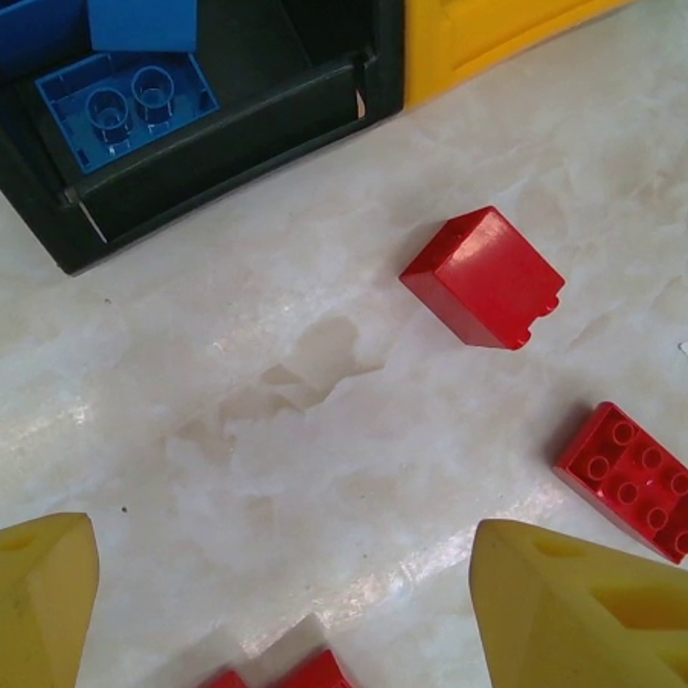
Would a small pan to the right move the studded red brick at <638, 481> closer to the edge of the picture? No.
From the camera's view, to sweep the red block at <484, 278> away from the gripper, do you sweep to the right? Yes.
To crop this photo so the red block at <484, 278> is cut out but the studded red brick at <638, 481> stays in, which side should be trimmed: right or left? Left.
